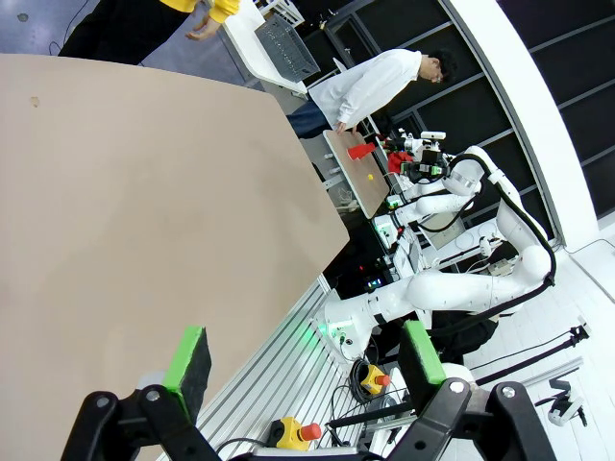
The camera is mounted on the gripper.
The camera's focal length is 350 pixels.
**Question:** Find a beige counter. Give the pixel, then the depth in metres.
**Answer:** [144, 193], 0.50 metres

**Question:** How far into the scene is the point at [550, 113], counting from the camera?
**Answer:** 2.55 metres

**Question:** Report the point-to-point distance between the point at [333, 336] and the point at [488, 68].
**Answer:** 2.94 metres

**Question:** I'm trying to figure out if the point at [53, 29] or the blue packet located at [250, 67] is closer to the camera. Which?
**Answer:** Not visible

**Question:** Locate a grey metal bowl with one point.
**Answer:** No grey metal bowl visible

